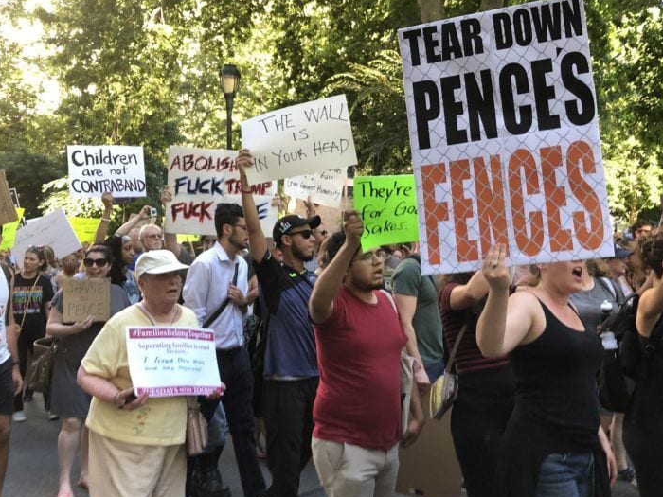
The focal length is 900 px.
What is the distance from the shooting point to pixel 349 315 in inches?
157

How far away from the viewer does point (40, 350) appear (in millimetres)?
6905

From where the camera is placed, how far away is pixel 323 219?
8.62 m

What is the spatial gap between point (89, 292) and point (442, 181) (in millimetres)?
3442

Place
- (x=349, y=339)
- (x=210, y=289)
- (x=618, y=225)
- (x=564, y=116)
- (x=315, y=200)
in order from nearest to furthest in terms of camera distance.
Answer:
1. (x=564, y=116)
2. (x=349, y=339)
3. (x=210, y=289)
4. (x=315, y=200)
5. (x=618, y=225)

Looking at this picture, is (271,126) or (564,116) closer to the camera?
(564,116)

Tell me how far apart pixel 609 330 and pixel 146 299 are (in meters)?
2.37

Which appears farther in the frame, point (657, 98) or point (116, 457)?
point (657, 98)

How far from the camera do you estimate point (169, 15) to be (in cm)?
2038

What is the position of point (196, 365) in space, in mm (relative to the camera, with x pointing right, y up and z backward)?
(-650, -567, -4356)

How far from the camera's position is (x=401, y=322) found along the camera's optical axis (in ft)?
14.0

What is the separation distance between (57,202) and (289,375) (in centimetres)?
2687

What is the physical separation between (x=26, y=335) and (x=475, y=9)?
1202 cm

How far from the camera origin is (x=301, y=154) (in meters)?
5.73

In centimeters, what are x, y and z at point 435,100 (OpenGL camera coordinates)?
(40, 56, -340)

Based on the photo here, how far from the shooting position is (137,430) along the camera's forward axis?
4132 millimetres

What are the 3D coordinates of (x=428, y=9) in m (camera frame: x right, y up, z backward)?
(1.80, 4.43, -16.57)

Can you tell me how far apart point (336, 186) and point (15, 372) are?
128 inches

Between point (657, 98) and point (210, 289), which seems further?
point (657, 98)

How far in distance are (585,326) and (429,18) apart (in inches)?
548

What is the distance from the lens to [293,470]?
5059mm

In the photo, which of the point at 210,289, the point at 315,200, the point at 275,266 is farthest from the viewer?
the point at 315,200

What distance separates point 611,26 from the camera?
1688 centimetres
